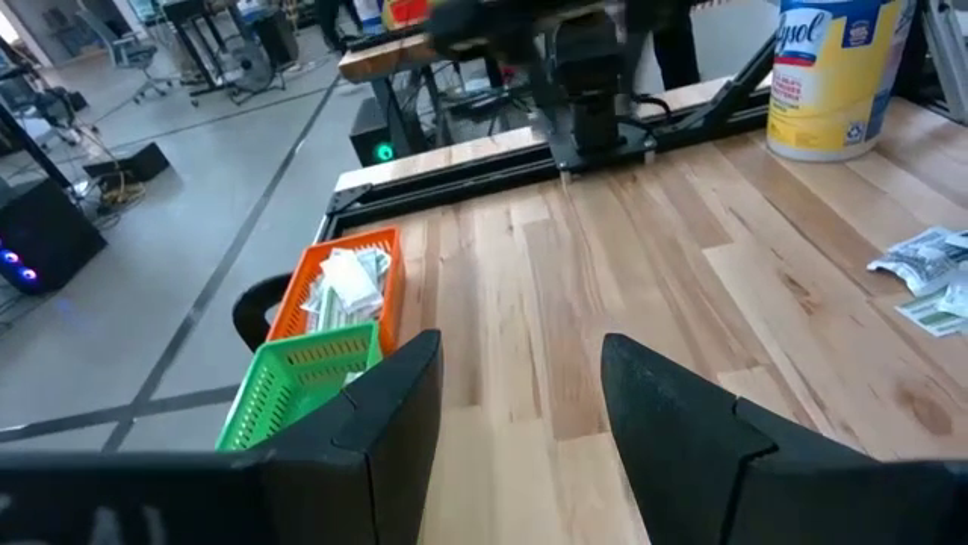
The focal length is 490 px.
Work out how far the gripper fingertips are from the white packet at (923, 258). [cm] approx 44.3 centimeters
How big is the sideways gap from the hand to the orange basket at (381, 239), and which way (cm)? Probably 12.5 centimeters to the left.
Distance and direction, both horizontal and vertical, from the gripper's aim to the green basket at (304, 364) (cm)? Translate 17.3 centimeters to the left and 16.5 centimeters down.
Along the approach direction, how far is the green basket at (304, 364) past the fingertips (cm)? Something like 28.4 centimeters.
Estimate the camera's range to the orange basket at (381, 239). [cm] Depth: 53.0 centimeters.
